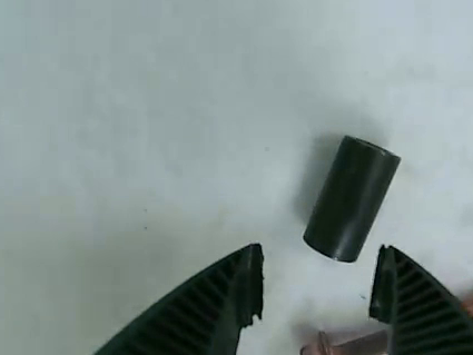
Would you mind estimating how wide the sleeve at (352, 197) is? ~1.8 cm.
From end to end, how long is the sleeve at (352, 197)? ~3.6 cm.
How far is the bolt at (347, 354) from where the picture was taken? ~15.6 cm.
What's the camera's distance to the sleeve at (352, 197)? ~14.5 cm.
